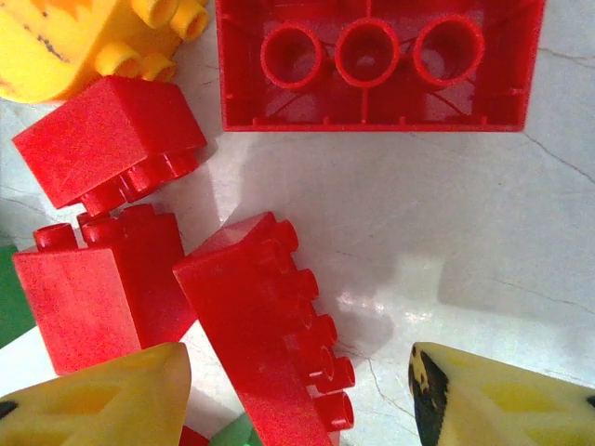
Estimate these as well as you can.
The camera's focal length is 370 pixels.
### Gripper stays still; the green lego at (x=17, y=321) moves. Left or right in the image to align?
right

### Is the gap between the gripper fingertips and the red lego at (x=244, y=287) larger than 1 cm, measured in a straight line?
yes

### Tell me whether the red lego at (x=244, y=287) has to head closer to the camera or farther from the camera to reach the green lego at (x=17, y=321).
farther

